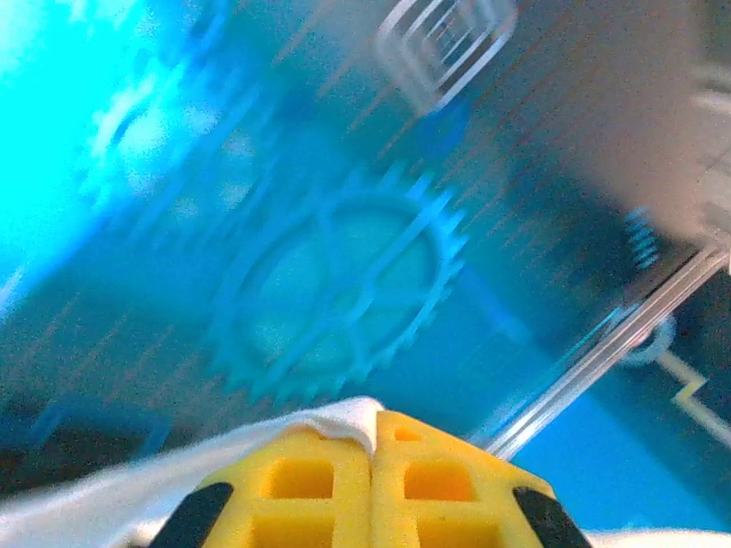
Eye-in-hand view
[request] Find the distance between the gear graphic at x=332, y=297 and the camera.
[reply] 0.437 m
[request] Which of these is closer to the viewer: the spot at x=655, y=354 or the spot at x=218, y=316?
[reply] The spot at x=218, y=316
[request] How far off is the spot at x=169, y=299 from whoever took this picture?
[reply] 0.348 m
